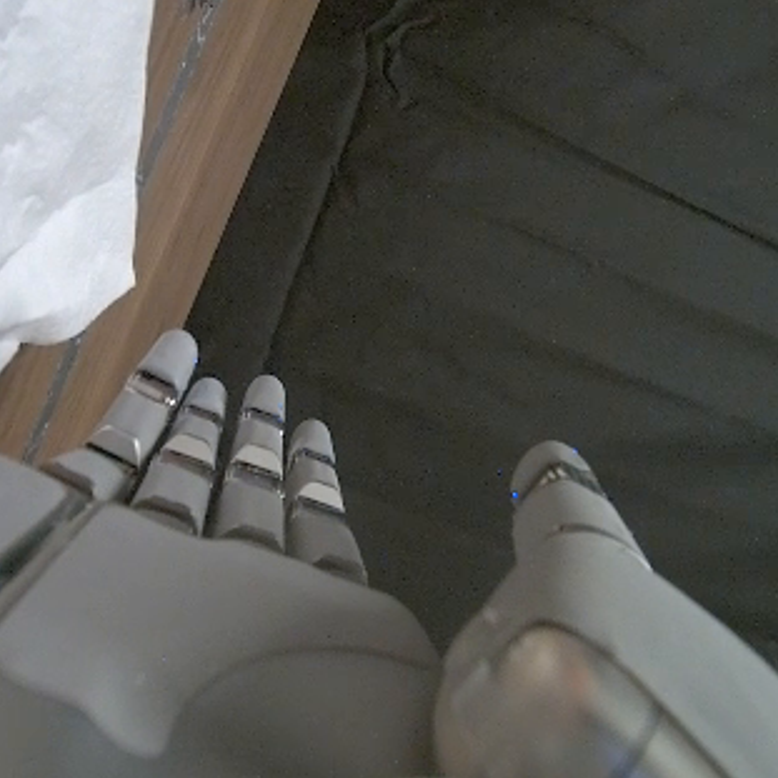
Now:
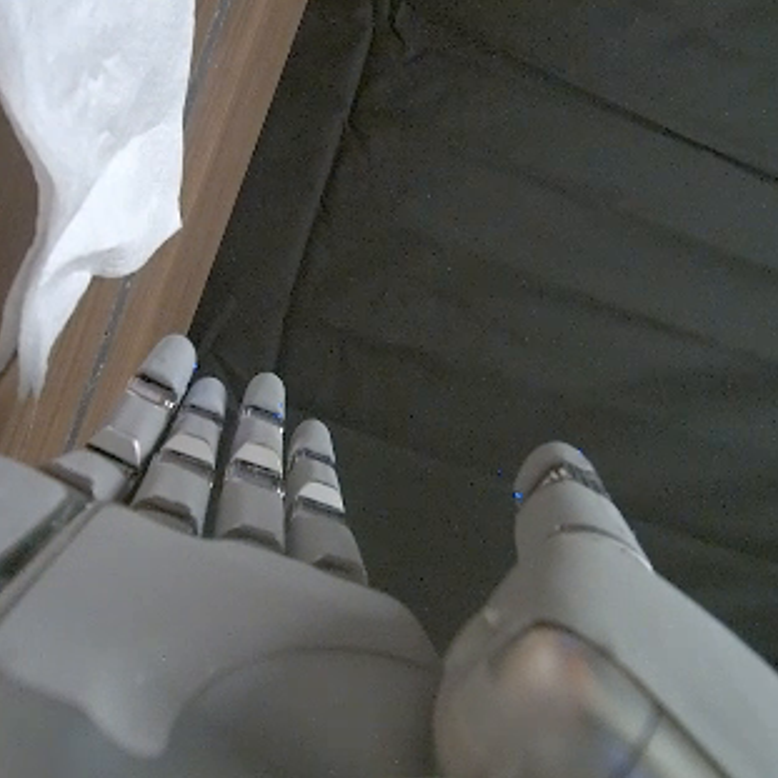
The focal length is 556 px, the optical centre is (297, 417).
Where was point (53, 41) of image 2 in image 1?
out of view
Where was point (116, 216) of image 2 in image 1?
[46, 282]
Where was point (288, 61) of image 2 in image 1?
[279, 104]
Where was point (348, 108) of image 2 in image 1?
[339, 155]
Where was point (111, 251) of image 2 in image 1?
[39, 320]
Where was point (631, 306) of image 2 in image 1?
[624, 368]
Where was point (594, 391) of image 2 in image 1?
[583, 453]
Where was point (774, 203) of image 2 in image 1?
[772, 270]
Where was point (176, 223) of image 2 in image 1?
[129, 282]
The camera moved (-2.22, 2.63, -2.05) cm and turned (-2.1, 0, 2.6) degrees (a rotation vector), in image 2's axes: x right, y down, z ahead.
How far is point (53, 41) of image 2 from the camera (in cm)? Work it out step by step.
In image 1: out of view, so can't triangulate
Estimated depth: about 15.1 cm
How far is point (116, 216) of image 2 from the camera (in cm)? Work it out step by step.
In image 1: (46, 282)
Lens distortion: small, but non-square pixels can throw off triangulation
Estimated depth: about 22.9 cm
